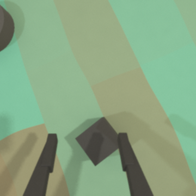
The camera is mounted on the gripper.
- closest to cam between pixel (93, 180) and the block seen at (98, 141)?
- Closer: the block seen at (98, 141)
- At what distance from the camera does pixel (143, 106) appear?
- Depth: 6.6 inches.
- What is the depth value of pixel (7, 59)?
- I'd estimate 7.5 inches.
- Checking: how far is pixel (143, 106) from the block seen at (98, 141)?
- ~2.4 inches
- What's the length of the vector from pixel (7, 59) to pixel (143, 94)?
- Best guess: 6.4 inches.
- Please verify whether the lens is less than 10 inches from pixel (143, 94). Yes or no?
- yes
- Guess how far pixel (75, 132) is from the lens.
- About 6.8 inches.
